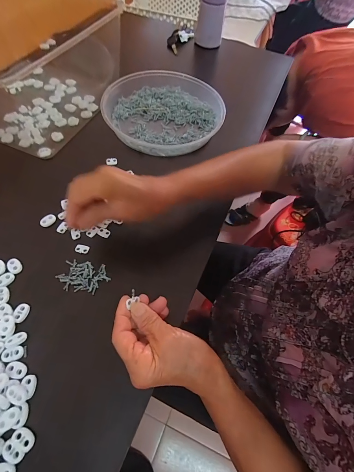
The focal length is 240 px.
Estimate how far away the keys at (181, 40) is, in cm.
64.9
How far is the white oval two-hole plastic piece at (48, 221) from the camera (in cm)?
35.9
